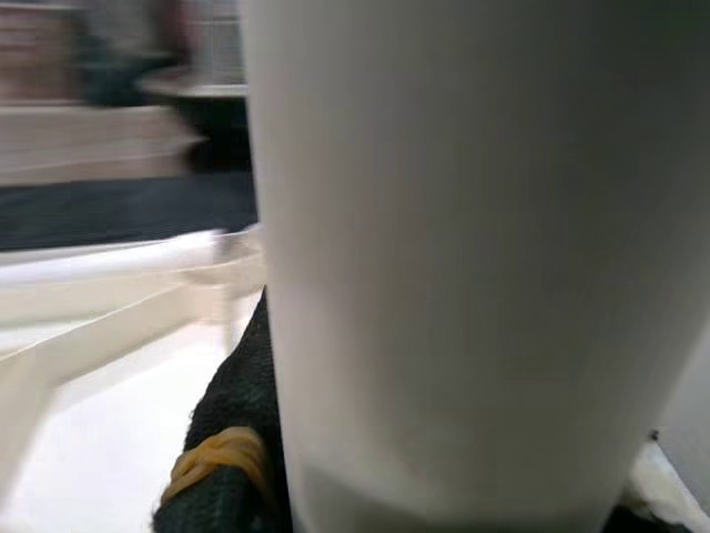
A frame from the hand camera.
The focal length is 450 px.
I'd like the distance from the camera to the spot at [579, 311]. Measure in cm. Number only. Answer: 5.1
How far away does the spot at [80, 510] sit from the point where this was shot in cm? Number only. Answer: 17.8
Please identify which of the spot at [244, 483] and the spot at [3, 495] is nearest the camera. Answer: spot at [244, 483]
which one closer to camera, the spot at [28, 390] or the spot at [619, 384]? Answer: spot at [619, 384]
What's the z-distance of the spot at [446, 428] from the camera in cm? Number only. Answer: 6.0
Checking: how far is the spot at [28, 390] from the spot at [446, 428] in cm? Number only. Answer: 23.7
